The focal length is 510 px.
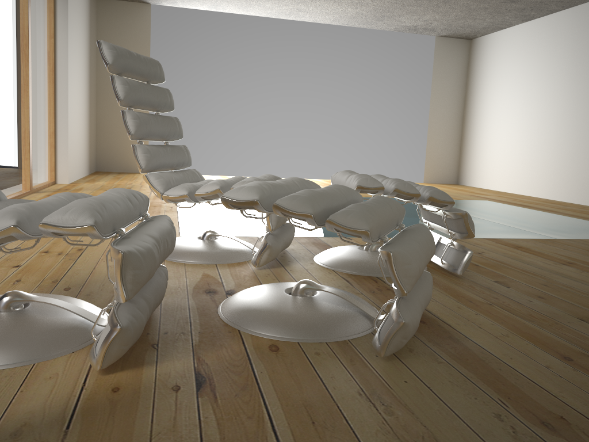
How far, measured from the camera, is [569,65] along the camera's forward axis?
6.47 meters

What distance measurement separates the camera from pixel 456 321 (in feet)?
5.57

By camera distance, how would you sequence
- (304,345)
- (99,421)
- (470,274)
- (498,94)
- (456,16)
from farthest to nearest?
(498,94)
(456,16)
(470,274)
(304,345)
(99,421)

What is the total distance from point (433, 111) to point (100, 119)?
532 centimetres

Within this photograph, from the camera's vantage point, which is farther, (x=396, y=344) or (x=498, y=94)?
(x=498, y=94)

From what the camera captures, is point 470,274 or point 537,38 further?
point 537,38

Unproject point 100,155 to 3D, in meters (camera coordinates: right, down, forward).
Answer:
(-2.85, -0.74, 7.48)

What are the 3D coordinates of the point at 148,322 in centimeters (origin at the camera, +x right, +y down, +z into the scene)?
(-44, 35, 154)

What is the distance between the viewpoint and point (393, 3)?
6685 mm

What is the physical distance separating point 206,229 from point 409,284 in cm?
203

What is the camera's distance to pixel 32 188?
14.9ft

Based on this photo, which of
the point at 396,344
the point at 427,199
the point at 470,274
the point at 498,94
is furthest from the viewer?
the point at 498,94

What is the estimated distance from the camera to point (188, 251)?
2351mm

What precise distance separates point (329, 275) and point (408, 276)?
2.99 ft

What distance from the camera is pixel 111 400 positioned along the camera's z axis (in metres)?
1.08

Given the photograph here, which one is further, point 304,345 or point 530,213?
point 530,213

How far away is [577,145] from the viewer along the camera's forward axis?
20.7 feet

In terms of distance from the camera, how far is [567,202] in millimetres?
6388

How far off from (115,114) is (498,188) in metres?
5.85

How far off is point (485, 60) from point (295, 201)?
308 inches

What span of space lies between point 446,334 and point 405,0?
5883 millimetres

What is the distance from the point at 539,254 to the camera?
293 centimetres

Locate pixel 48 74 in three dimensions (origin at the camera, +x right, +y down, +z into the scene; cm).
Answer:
(-246, -131, 510)
